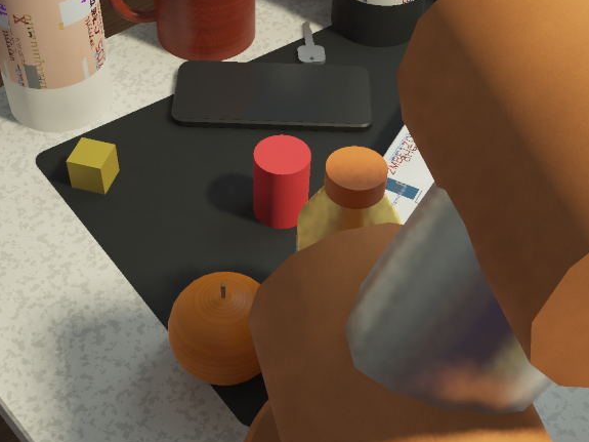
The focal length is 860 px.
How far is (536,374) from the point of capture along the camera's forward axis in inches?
11.64

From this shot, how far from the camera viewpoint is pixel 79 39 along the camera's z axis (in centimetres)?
57.4

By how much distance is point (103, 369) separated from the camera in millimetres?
489

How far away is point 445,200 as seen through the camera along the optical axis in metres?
0.289

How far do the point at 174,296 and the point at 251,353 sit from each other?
9.2 cm

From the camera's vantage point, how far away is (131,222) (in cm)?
56.4

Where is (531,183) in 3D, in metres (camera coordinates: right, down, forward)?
(0.065, -0.010, 0.237)

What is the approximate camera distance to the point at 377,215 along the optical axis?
16.52 inches

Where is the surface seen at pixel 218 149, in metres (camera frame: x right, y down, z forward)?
(-0.054, -0.051, 0.614)

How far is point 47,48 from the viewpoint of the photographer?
1.857ft

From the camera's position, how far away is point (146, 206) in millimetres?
574

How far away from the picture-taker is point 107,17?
201.8cm

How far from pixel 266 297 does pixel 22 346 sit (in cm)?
19.8

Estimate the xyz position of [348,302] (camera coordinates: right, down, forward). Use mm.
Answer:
(21, 32, 342)
